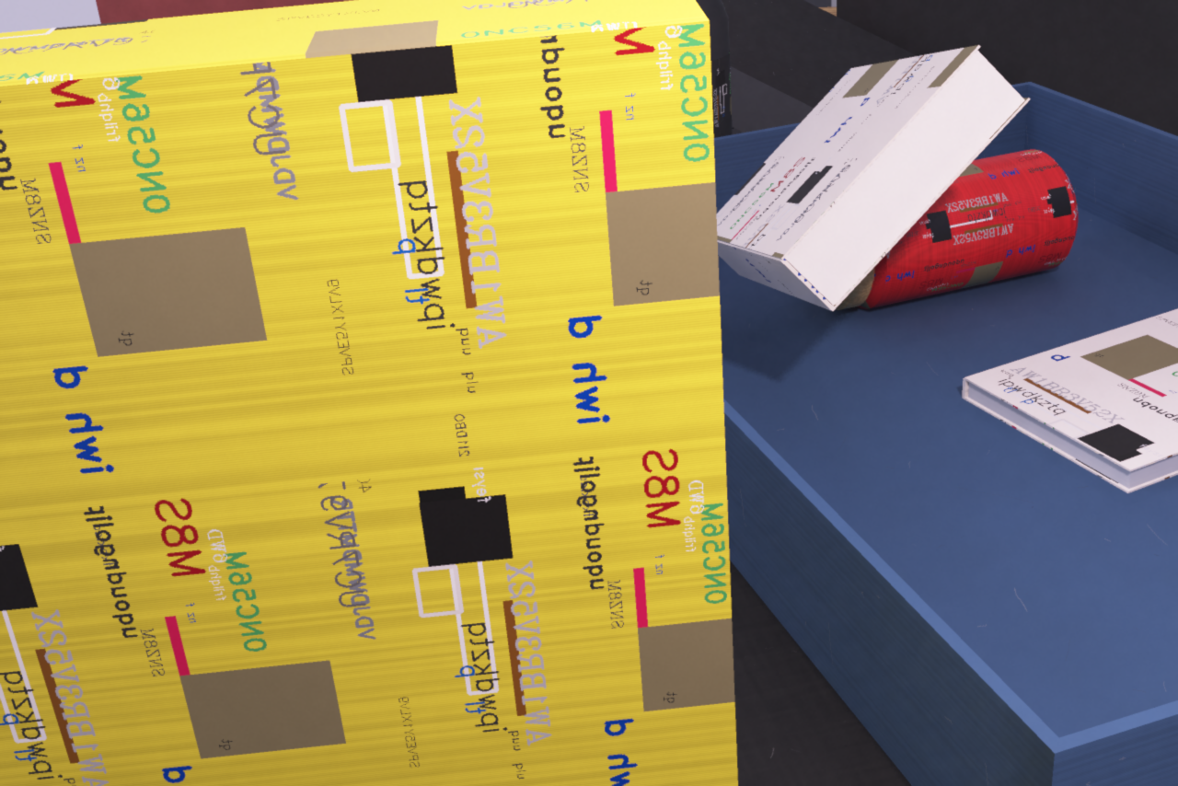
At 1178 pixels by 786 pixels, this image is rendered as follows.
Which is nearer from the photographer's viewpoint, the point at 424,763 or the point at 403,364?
the point at 403,364

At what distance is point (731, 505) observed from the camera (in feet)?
2.050

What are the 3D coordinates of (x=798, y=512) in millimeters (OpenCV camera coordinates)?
(81, 46, 553)

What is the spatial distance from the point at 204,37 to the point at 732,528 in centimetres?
38.2

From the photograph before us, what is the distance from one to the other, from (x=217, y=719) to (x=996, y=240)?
616 mm

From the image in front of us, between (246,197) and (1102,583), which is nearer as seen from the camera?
(246,197)

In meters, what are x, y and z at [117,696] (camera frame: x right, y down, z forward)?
(-0.115, 0.074, 0.347)

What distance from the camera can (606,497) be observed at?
0.332 metres

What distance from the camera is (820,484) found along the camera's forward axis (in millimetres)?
688

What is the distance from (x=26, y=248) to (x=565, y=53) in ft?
0.389

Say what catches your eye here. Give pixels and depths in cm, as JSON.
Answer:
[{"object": "book", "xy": [862, 171], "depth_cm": 66.0}]

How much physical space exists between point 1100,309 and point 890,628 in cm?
41.9

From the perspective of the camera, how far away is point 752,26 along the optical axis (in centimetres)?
157.2

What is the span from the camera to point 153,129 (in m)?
0.286

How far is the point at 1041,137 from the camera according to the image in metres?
1.017

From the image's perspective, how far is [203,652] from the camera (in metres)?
0.343

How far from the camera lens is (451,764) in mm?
364

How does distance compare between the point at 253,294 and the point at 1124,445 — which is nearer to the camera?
the point at 253,294
